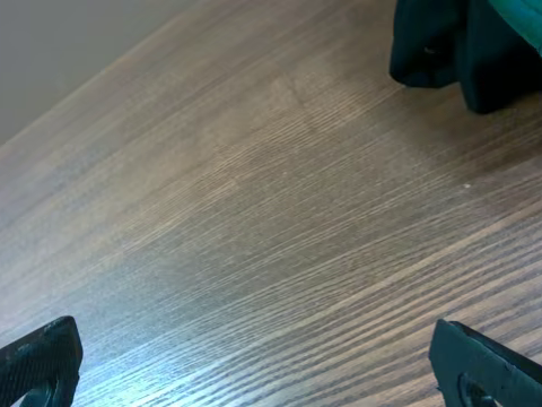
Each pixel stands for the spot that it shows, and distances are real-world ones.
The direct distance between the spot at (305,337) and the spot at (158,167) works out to 225 mm.
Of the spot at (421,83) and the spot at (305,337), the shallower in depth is the spot at (305,337).
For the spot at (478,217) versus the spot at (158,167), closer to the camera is the spot at (478,217).
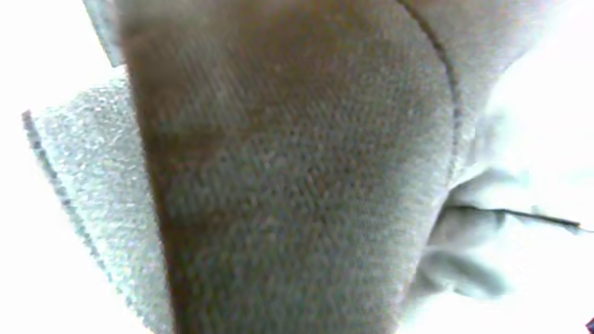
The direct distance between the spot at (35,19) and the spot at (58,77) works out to 23 mm.
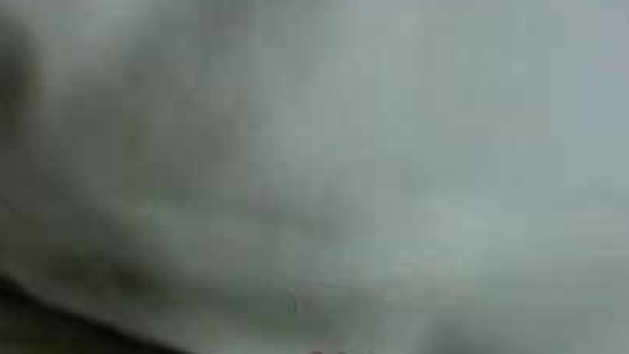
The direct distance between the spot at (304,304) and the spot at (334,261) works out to 20 mm.
